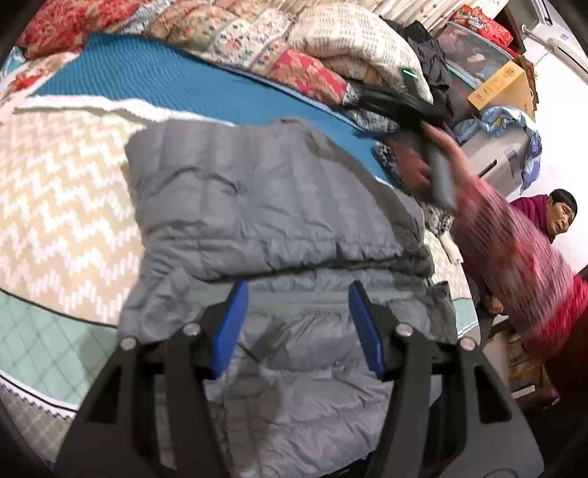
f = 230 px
Input: At what distance from the camera does the grey puffer jacket at column 265, row 206 appear? I need it in centimeters. Roughly is fine. Answer in JSON.
Output: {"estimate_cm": 21}
Input: Give me the range from the camera to the point at column 156, row 323. I need it in centimeters. Roughly is fine. Answer in JSON.
Output: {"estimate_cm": 12}
Input: Tell me how far into the scene the point at column 189, row 228 sits, measured from the camera. I need it in centimeters. Roughly is fine. Answer in JSON.
Output: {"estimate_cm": 16}
Input: Judging from the image, how far is the grey puffer jacket at column 265, row 206 from the point at column 396, row 49? I need it in centimeters. Roughly is fine. Answer in JSON.
Output: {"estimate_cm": 79}
